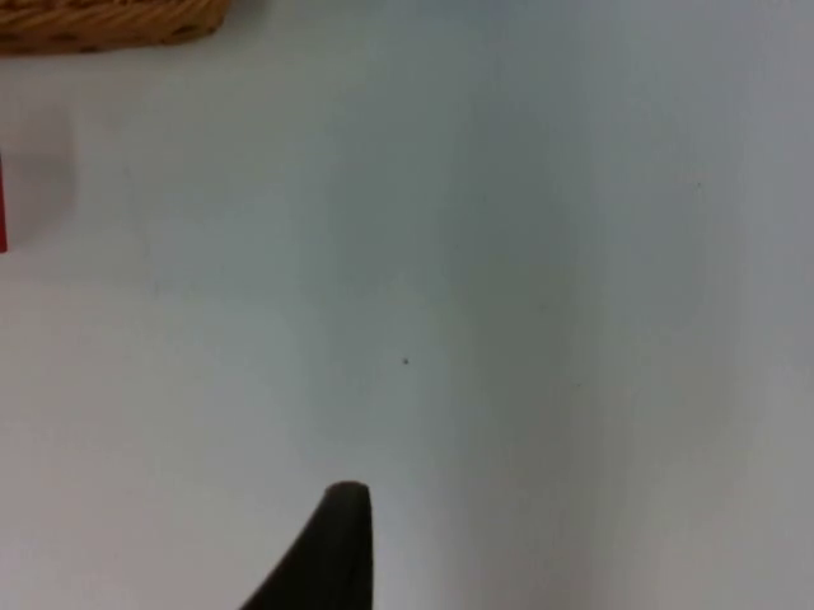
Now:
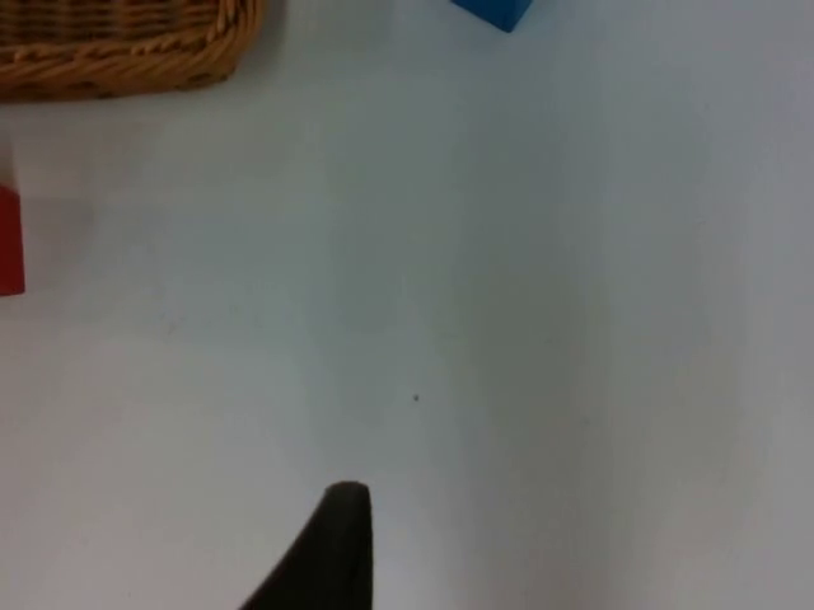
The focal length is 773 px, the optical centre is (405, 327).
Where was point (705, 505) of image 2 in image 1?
[698, 471]
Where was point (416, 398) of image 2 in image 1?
[405, 360]
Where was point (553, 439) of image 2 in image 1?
[547, 404]
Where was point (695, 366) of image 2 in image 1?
[691, 332]
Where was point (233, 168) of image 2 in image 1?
[220, 125]
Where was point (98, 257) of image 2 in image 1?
[82, 216]
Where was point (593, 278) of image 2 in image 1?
[589, 242]
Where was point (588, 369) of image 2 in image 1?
[582, 334]
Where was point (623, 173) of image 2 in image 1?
[622, 134]
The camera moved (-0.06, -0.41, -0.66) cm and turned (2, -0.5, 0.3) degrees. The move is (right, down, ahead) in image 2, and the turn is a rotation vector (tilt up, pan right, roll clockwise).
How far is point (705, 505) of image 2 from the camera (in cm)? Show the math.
Same point in image 1: (698, 471)
Lens distortion: small
Without the rotation = (698, 471) rotated by (-2, 0.5, -0.3) degrees = (709, 498)
Shift in y = 498 - 505 = -7 px, too small to triangulate
Estimated depth ≈ 32.3 cm
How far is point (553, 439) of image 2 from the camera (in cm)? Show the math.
Same point in image 1: (547, 404)
Lens distortion: small
Without the rotation = (547, 404) rotated by (-2, 0.5, -0.3) degrees = (555, 431)
Shift in y = 431 - 439 = -8 px, too small to triangulate
Estimated depth ≈ 33.1 cm
